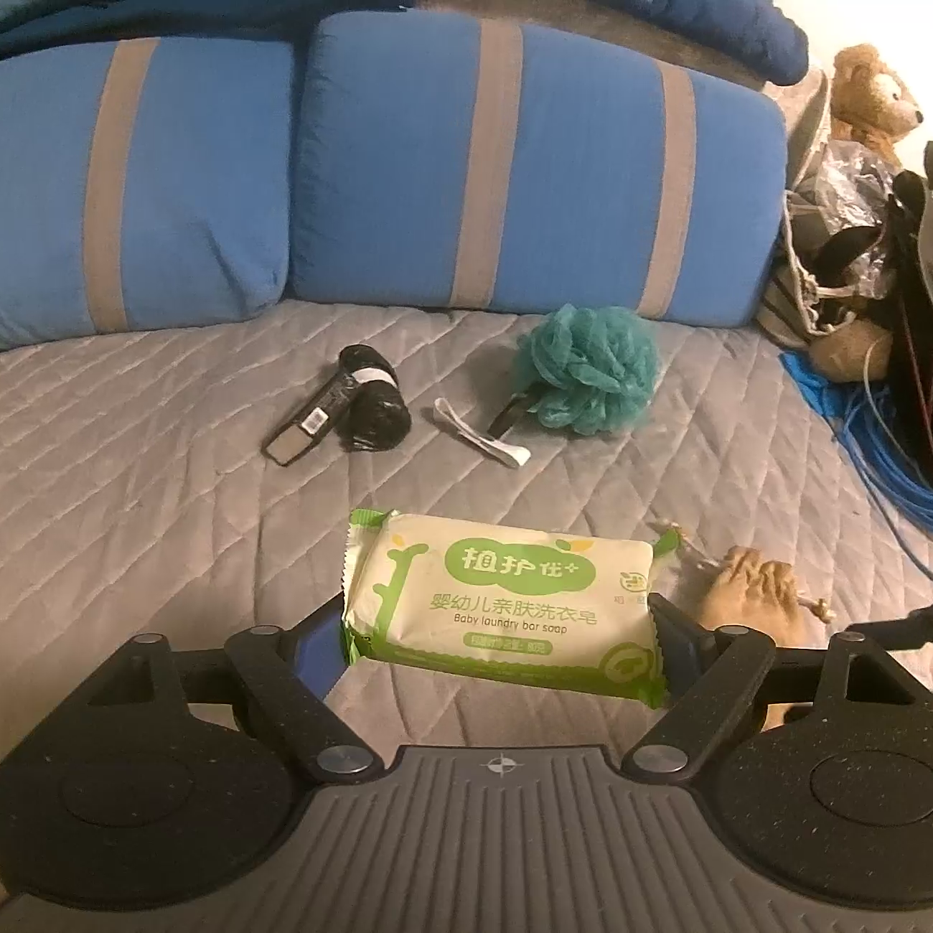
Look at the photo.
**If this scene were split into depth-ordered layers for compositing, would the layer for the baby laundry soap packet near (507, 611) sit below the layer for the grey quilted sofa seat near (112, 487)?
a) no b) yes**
a) no

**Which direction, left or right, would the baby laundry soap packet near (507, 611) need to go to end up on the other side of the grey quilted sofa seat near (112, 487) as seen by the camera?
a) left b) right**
a) left

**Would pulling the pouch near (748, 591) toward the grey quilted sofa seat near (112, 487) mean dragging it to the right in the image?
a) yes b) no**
b) no

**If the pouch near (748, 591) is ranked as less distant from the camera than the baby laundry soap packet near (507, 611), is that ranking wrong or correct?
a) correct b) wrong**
b) wrong

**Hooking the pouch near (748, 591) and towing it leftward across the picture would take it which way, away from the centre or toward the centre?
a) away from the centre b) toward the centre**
b) toward the centre

